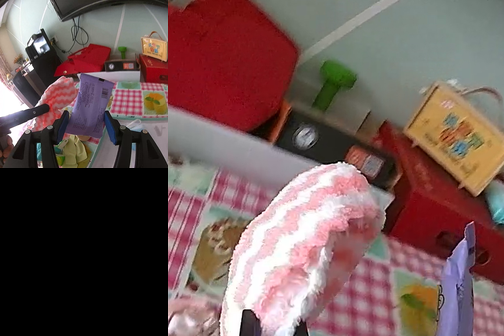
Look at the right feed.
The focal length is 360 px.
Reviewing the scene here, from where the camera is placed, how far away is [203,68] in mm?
420

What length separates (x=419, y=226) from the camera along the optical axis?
0.596m

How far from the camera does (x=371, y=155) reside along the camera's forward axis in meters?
0.518

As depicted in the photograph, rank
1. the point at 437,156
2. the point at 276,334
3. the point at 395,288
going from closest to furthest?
the point at 276,334 < the point at 395,288 < the point at 437,156

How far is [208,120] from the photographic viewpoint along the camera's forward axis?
1.494ft

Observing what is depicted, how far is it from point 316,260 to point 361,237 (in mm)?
24

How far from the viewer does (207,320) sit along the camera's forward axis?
0.830 ft

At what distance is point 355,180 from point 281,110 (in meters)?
0.344

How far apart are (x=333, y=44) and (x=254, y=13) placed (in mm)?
176

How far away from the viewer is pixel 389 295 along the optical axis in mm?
415

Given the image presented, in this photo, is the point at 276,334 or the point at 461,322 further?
the point at 461,322

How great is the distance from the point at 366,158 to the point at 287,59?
229 millimetres

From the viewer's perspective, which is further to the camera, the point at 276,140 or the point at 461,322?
the point at 276,140

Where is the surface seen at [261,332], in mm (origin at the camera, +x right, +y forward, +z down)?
(-22, 100, 51)

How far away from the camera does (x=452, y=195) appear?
2.144 ft

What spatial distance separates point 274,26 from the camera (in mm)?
644

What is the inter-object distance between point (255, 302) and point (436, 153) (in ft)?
2.128

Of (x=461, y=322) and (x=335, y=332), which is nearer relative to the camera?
(x=461, y=322)

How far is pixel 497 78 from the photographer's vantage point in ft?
2.463

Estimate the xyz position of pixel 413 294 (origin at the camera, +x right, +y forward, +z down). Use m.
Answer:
(0.106, 0.437, 0.159)

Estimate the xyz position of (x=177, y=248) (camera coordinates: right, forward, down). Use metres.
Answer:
(-0.153, 0.316, 0.076)

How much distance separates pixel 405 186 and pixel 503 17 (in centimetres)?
45.3

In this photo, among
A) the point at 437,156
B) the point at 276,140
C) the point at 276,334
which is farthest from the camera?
the point at 437,156
